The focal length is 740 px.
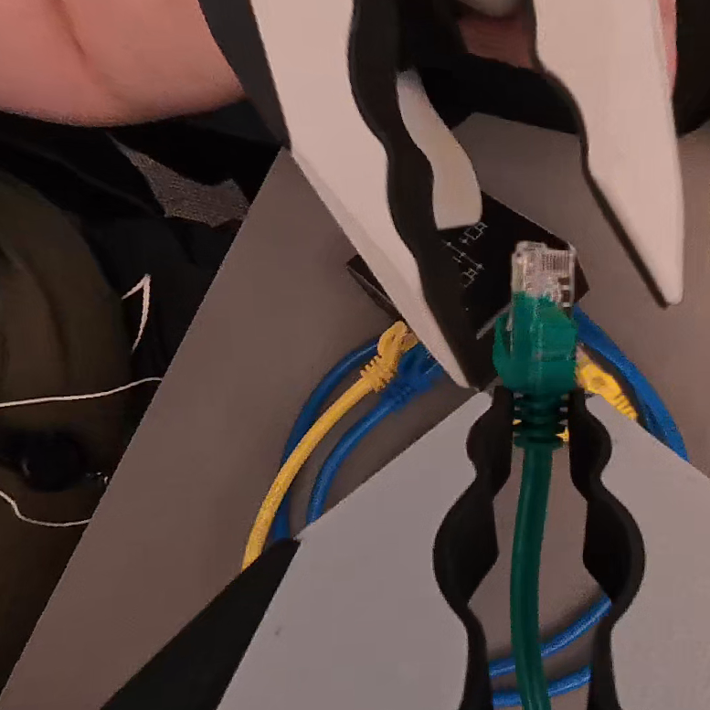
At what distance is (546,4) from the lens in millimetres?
138

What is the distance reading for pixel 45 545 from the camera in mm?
447

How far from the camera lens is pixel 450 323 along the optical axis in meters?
0.157

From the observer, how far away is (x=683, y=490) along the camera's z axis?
3.73 inches
